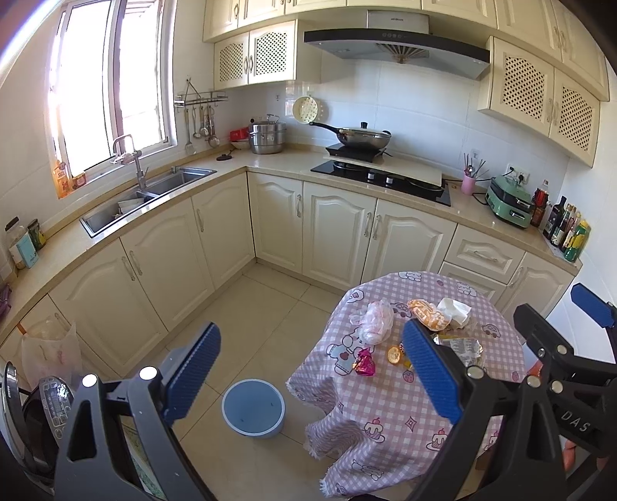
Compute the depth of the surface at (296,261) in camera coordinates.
158.5 centimetres

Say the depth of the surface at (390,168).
110.8 centimetres

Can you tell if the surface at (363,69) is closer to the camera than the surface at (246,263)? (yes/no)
yes

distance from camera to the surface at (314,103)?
140.1 centimetres

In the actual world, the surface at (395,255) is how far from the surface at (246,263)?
103.4 centimetres

